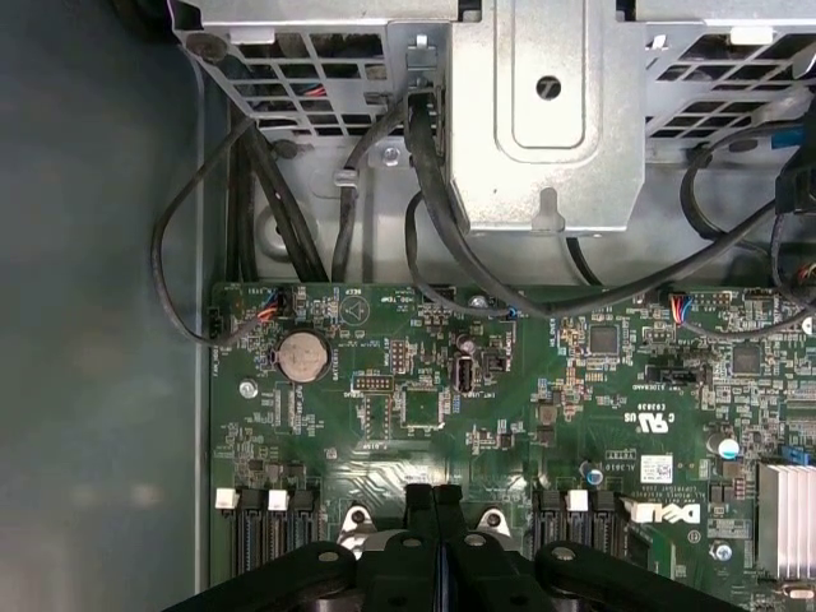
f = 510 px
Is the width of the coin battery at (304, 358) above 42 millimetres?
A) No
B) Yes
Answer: A
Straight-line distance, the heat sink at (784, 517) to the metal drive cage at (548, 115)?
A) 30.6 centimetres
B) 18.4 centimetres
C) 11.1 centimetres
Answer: B
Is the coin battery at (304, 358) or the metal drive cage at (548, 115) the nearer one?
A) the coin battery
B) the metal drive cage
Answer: B
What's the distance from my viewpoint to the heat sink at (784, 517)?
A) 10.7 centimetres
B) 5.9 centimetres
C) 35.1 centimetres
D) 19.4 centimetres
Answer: D
